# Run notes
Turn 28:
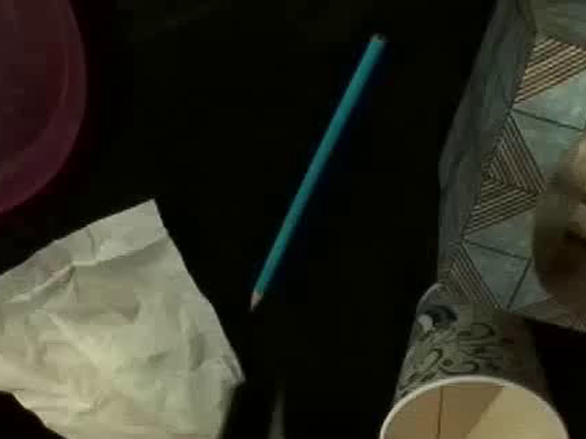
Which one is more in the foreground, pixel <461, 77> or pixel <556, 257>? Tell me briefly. The closer one is pixel <556, 257>.
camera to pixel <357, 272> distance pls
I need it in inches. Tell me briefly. Roughly 21.6 inches from the viewpoint.
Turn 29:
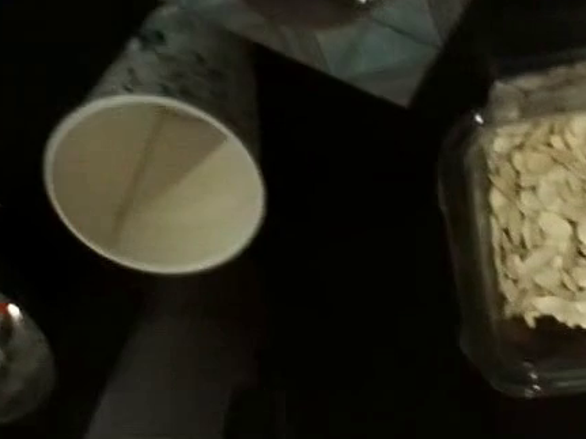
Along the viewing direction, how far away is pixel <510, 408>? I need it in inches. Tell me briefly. I'd estimate 25.3 inches.
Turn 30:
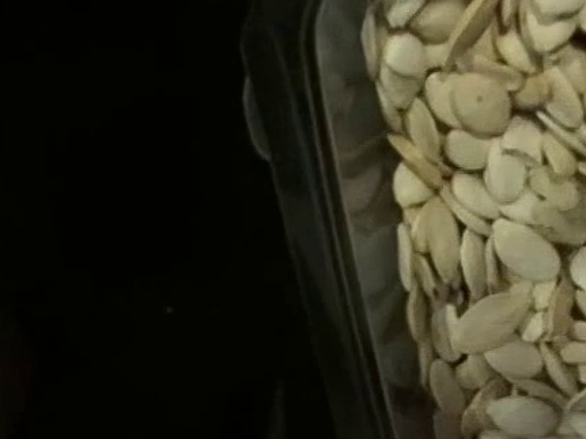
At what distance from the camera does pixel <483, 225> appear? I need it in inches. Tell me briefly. 10.6 inches, roughly.
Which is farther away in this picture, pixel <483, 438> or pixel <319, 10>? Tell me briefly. Looks like pixel <483, 438>.
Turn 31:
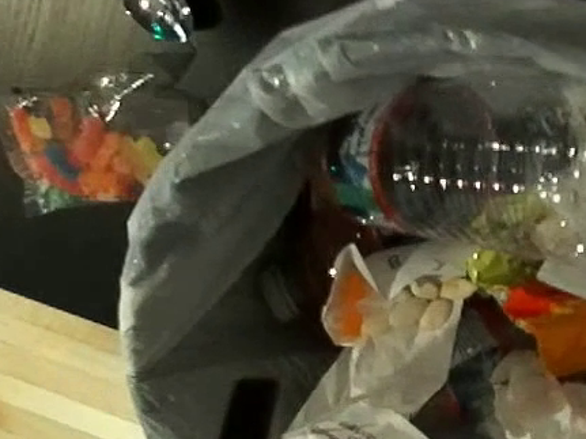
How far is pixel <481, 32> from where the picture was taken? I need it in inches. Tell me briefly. About 12.7 inches.
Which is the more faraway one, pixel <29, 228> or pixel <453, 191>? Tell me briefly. My answer is pixel <29, 228>.
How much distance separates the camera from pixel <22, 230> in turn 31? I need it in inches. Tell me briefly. Its depth is about 28.9 inches.
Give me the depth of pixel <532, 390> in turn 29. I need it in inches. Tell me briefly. Close to 21.6 inches.
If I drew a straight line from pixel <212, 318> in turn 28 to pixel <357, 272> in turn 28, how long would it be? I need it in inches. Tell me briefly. About 3.4 inches.
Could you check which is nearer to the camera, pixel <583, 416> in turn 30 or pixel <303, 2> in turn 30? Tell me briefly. Pixel <303, 2> in turn 30 is nearer.
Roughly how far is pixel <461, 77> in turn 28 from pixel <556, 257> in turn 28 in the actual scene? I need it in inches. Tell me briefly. My estimate is 5.2 inches.
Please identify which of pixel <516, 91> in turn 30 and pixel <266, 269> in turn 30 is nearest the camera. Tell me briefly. Should be pixel <516, 91> in turn 30.
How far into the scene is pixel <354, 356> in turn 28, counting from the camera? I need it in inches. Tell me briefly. It's 22.6 inches away.
